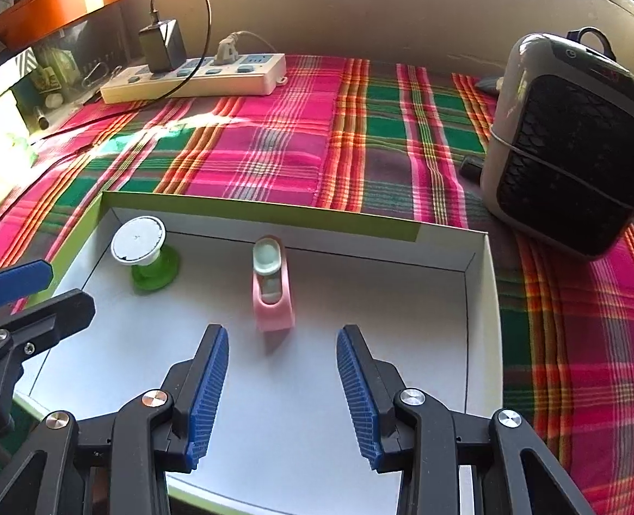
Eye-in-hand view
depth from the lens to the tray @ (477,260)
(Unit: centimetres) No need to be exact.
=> 17
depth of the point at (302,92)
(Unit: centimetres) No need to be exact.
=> 34
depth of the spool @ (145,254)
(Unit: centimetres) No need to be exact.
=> 16
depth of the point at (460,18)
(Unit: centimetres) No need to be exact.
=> 36
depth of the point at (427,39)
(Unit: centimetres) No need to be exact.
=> 40
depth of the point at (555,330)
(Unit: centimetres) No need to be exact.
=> 16
